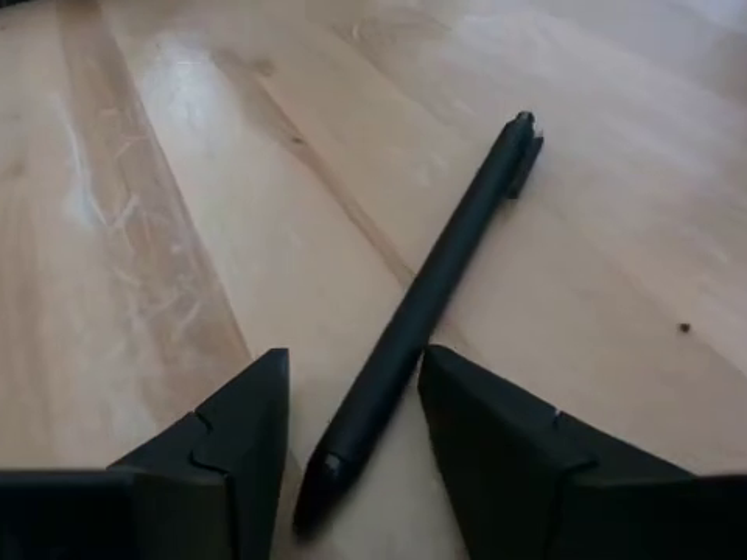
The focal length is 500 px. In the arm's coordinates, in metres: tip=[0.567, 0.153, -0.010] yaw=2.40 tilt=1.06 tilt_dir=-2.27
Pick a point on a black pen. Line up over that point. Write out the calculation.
Black pen: at (431, 296)
Spot straight below the gripper: (356, 368)
Offset right in the picture ≈ 0.017 m
Offset up in the picture ≈ 0.011 m
Picture right, in the arm's axes = (cos(yaw), sin(yaw)) = (cos(2.40), sin(2.40)) = (-0.737, 0.675)
Picture up, in the arm's axes = (-sin(yaw), cos(yaw)) = (-0.675, -0.737)
Move = offset right * picture right + offset up * picture up = 0.017 * (-0.737, 0.675) + 0.011 * (-0.675, -0.737) = (-0.020, 0.003) m
Goal = tip + move = (0.567, 0.153) + (-0.020, 0.003) = (0.547, 0.156) m
Distance to move = sqrt((-0.020)^2 + 0.003^2) = 0.02022 m
Lined up already (within 0.02 m)? 0.02022 >= 0.02, so no
